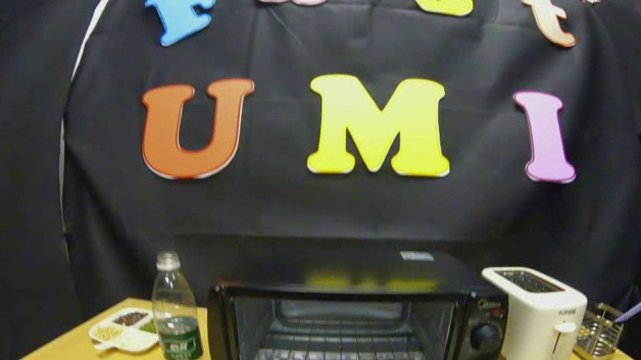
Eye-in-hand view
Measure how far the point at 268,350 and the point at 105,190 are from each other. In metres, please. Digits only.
0.724
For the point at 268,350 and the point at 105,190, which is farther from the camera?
point at 105,190
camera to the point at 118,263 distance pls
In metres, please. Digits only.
0.799
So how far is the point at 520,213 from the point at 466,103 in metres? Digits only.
0.350
